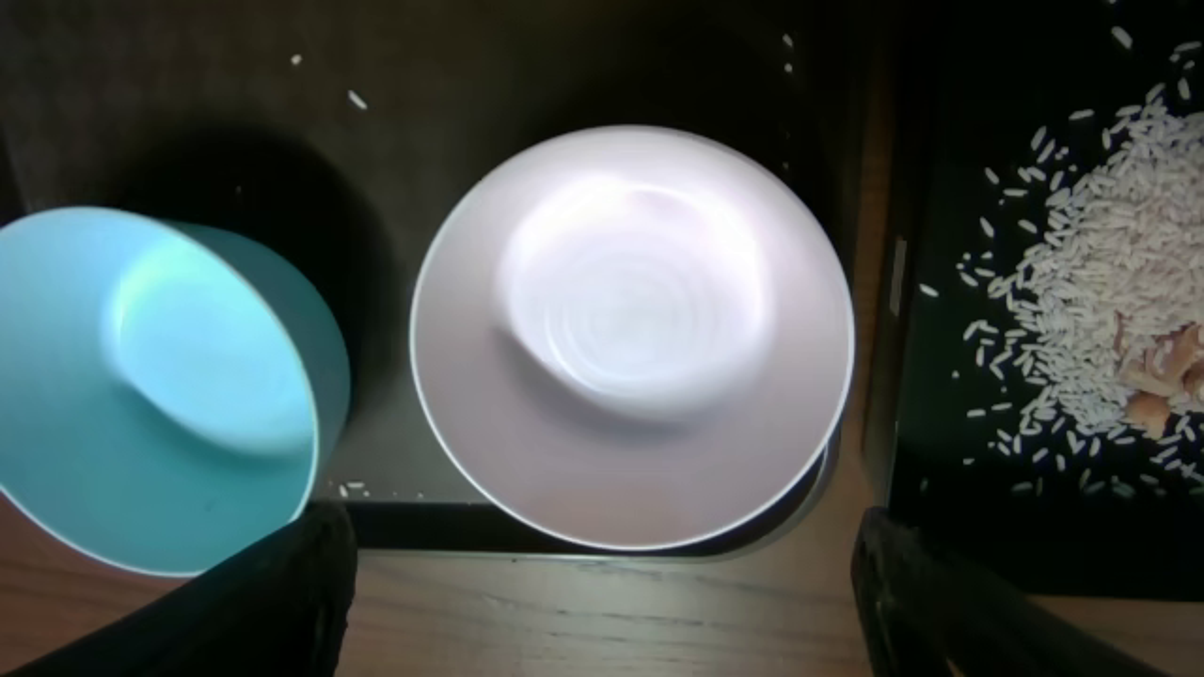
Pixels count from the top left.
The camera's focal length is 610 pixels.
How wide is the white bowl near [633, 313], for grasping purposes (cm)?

Roughly 11.7 cm.

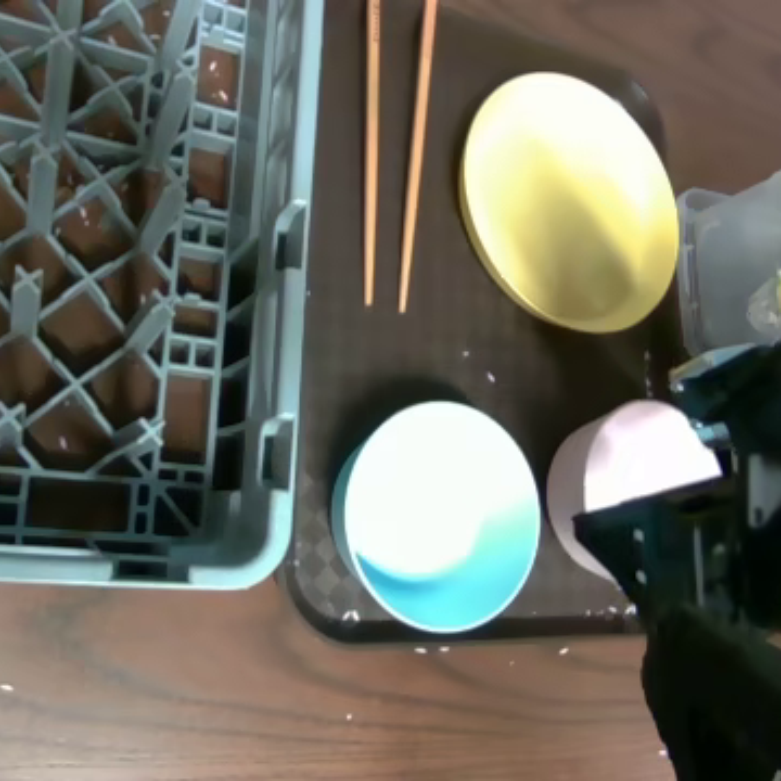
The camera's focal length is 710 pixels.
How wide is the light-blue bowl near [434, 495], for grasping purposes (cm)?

Roughly 11.6 cm.

